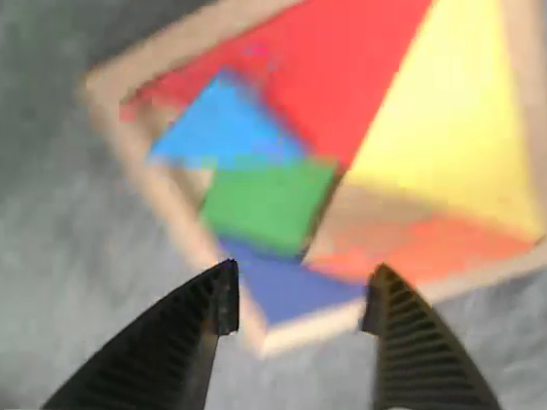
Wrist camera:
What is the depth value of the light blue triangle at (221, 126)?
Roughly 14.2 cm.
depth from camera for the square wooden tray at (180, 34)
About 13.6 cm.
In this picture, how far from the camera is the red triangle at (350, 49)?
Close to 13.0 cm.
